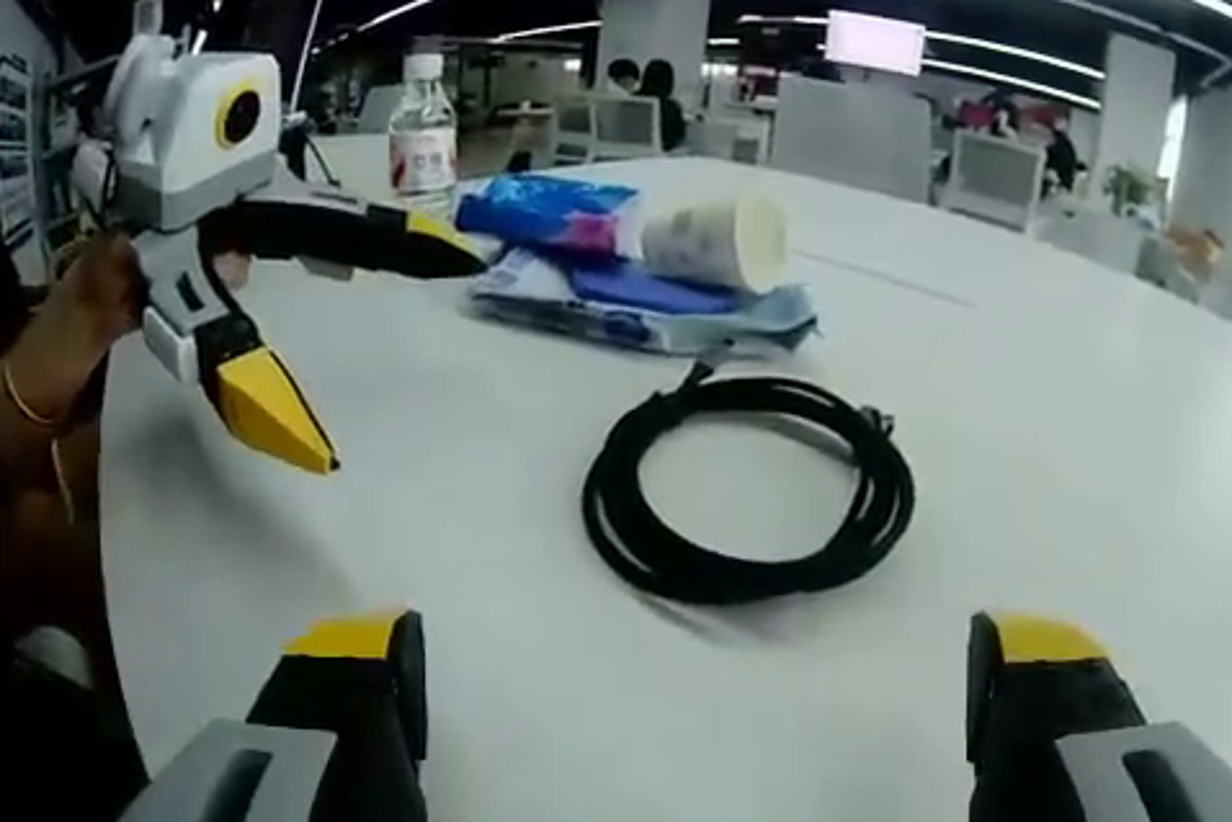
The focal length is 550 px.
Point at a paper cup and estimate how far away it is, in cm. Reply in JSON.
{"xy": [720, 240], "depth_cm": 33.6}
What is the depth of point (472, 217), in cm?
37.8
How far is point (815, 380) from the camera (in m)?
0.296
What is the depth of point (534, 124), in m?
4.859
